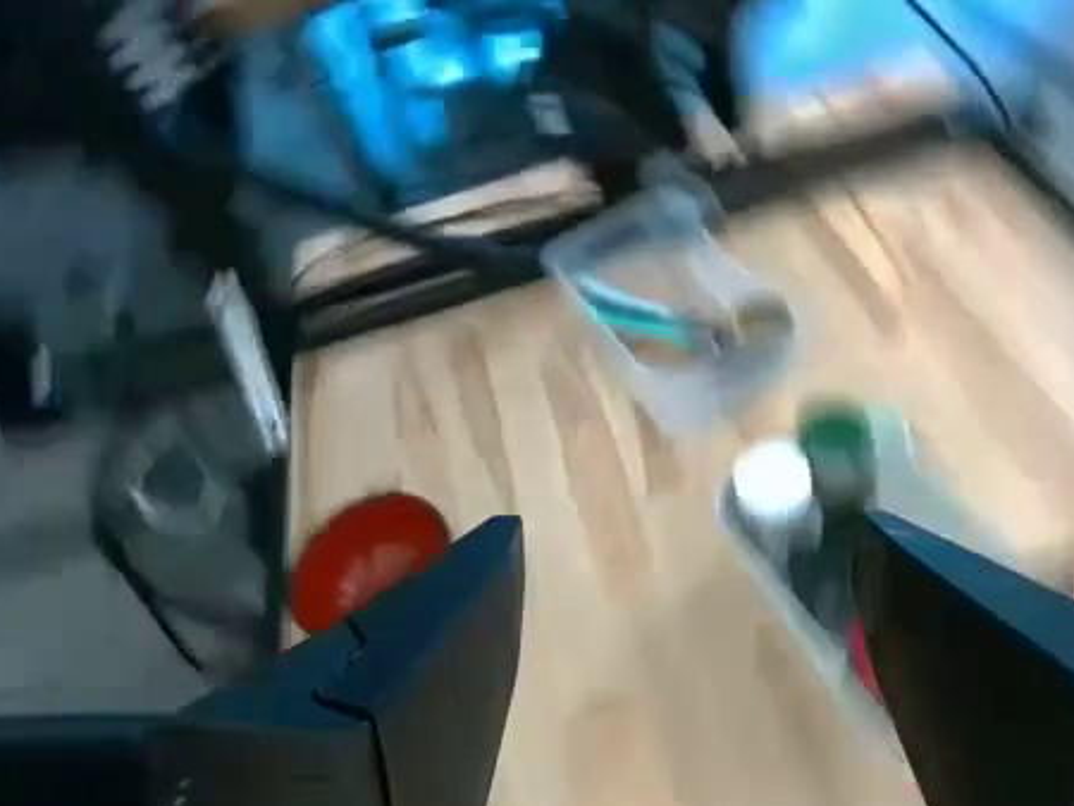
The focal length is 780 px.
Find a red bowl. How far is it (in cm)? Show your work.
Location: (378, 544)
Endpoints: (291, 596), (433, 508)
Size in the image = √((433 - 291)² + (596 - 508)²) = 167 px
Real size ≈ 10.9 cm
Depth = focal length × real size / size in the image = 780 × 10.9 / 167 = 50.9 cm
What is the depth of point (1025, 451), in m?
0.580
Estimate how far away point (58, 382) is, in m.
0.754
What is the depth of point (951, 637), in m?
0.088
